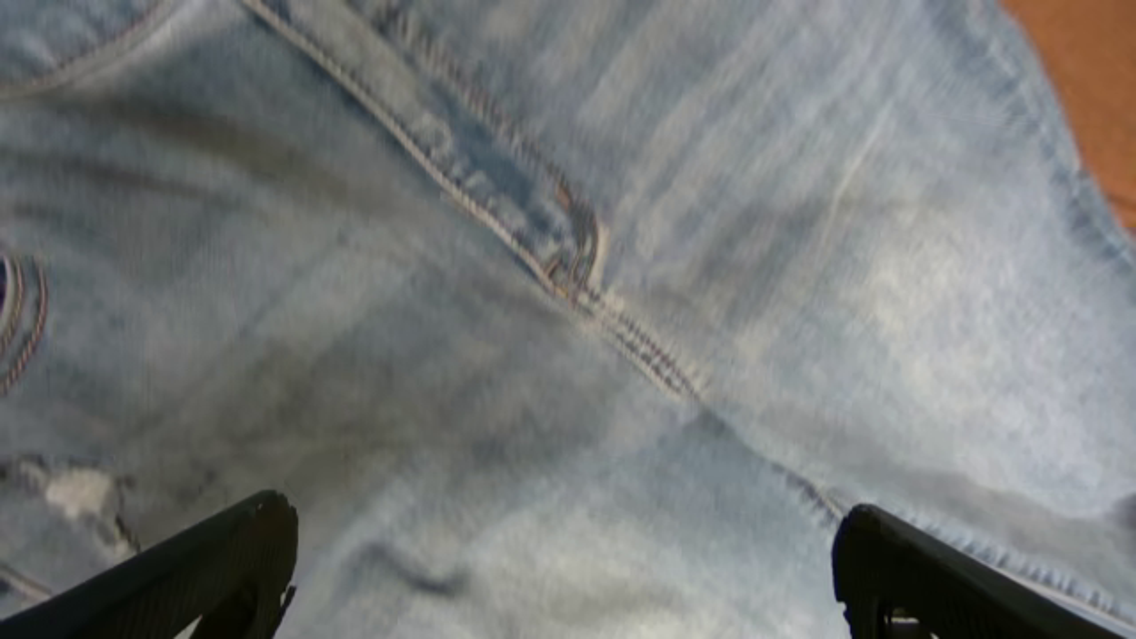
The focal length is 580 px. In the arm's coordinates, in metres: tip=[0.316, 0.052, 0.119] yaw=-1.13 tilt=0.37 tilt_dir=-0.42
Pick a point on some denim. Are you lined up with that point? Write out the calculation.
Denim: pixel (593, 283)
Spot straight below the gripper: (469, 339)
Error right in the image: about 0.048 m
Error up in the image: about 0.020 m
Image right, in the arm's axes = (cos(yaw), sin(yaw)) = (cos(-1.13), sin(-1.13)) = (0.427, -0.904)
Image up, in the arm's axes = (-sin(yaw), cos(yaw)) = (0.904, 0.427)
Move = error right * image right + error up * image up = 0.048 * (0.427, -0.904) + 0.020 * (0.904, 0.427) = (0.039, -0.035) m
Goal = tip + move = (0.316, 0.052) + (0.039, -0.035) = (0.355, 0.017) m
Length of the move = sqrt(0.039^2 + (-0.035)^2) = 0.052 m
Lined up (within 0.02 m)? 0.052 >= 0.02, so no
